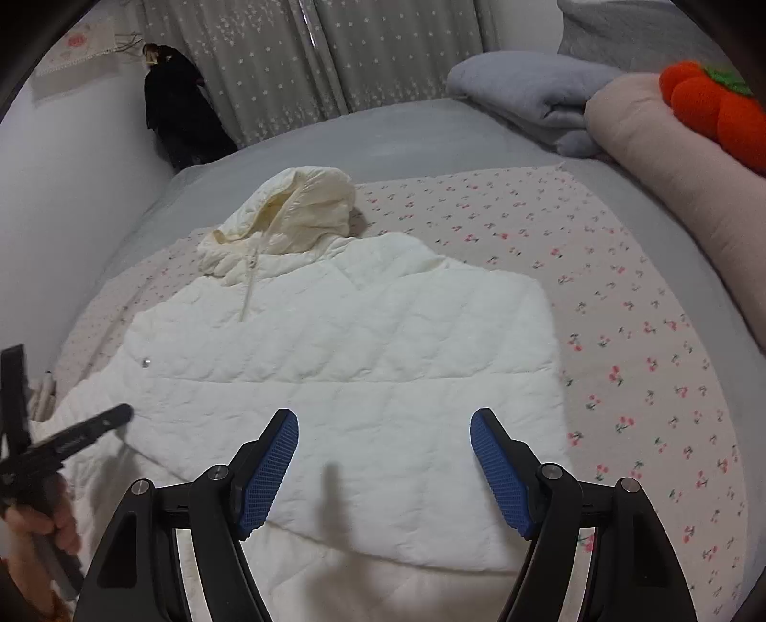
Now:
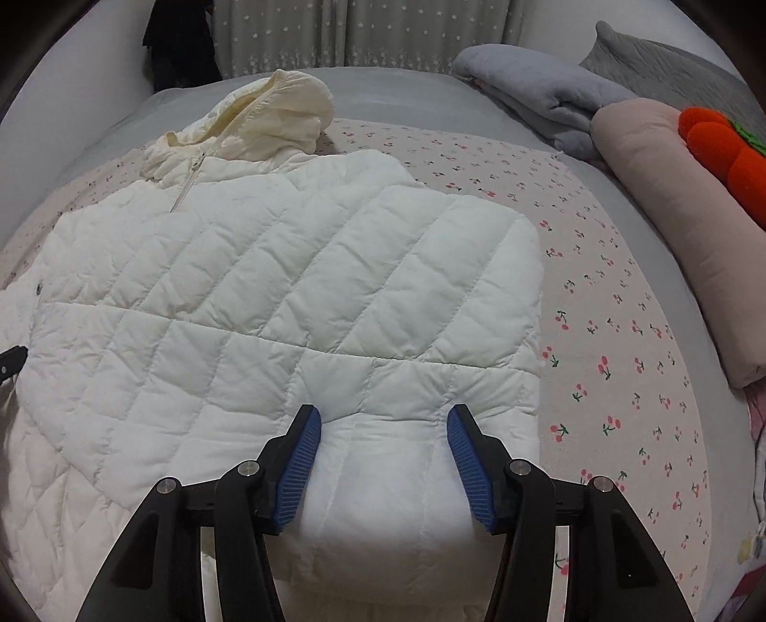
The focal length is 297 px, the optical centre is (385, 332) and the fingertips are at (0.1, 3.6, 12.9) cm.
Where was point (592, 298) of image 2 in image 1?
[603, 313]
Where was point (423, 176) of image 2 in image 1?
[444, 234]
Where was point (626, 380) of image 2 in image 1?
[639, 380]
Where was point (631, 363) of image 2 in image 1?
[643, 365]
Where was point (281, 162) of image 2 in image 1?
[324, 249]
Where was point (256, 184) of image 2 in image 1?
[310, 275]
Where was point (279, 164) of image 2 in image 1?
[323, 251]
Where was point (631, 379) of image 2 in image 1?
[644, 378]
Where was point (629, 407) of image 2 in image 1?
[642, 405]
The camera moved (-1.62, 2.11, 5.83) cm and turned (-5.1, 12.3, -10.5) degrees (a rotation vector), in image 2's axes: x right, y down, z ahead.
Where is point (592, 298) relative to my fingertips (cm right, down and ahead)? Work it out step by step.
Match in image 1: (603, 313)
Lens distortion: too large to triangulate
Depth ~ 19.5 cm
Right of the camera ~ 16.7 cm
Down from the camera ~ -2.7 cm
From the fingertips = (right, down, depth) - fingertips = (16.7, -2.7, 19.5) - (0.1, 3.6, 12.9) = (16.6, -6.3, 6.6) cm
Between the fingers? no
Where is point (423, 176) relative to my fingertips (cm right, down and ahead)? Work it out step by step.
Match in image 1: (444, 234)
Lens distortion: too large to triangulate
Depth ~ 26.2 cm
Right of the camera ~ 3.7 cm
Down from the camera ~ -15.4 cm
From the fingertips = (right, down, depth) - fingertips = (3.7, -15.4, 26.2) - (0.1, 3.6, 12.9) = (3.6, -19.0, 13.3) cm
Between the fingers? no
